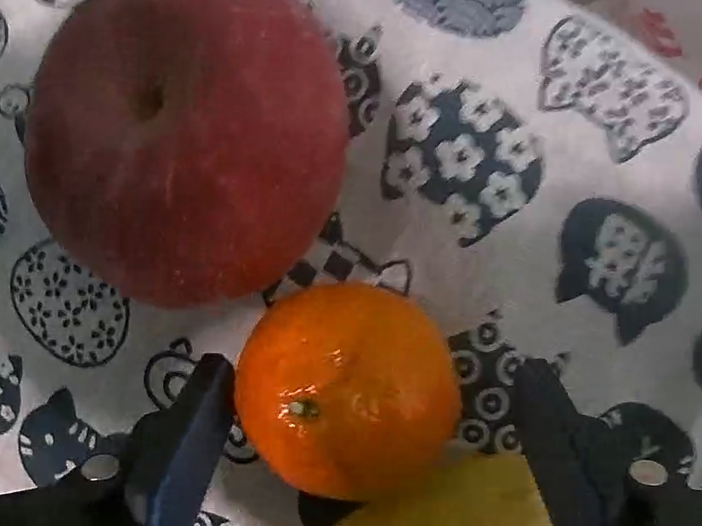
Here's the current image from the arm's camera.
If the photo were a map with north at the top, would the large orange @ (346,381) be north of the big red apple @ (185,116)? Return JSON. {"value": "no"}
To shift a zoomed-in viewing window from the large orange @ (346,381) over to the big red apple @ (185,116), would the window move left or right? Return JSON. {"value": "left"}
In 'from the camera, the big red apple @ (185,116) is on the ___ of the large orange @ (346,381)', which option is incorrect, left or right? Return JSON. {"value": "right"}
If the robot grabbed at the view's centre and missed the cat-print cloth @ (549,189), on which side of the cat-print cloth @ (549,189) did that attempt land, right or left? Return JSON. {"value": "left"}
